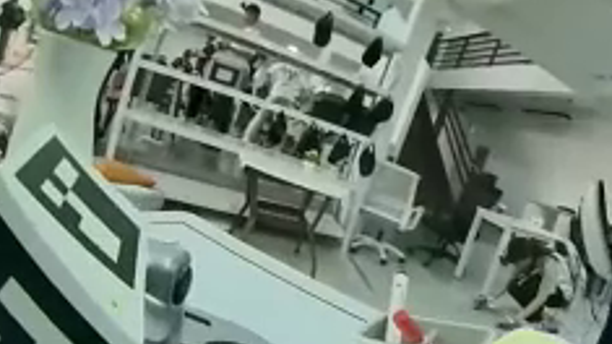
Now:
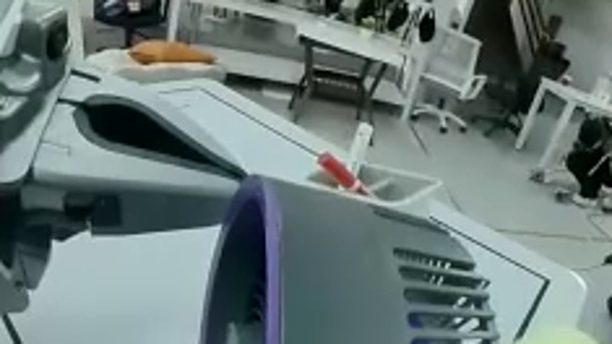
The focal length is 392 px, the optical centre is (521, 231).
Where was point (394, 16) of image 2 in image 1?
[335, 150]
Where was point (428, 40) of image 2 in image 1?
[367, 173]
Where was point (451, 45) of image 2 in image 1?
[389, 178]
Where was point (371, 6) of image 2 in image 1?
[313, 139]
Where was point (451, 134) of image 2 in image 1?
[391, 265]
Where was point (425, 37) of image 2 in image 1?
[365, 171]
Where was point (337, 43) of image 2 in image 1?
[281, 174]
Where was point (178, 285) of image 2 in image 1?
out of view
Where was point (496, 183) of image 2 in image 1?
[441, 314]
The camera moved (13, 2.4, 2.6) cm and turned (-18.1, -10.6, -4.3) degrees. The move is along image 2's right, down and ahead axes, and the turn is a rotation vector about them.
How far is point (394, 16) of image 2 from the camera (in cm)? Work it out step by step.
Match in image 1: (335, 150)
Lens distortion: too large to triangulate
Depth ≈ 289.1 cm
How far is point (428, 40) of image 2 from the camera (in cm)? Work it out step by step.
Match in image 1: (367, 173)
Lens distortion: too large to triangulate
Depth ≈ 307.8 cm
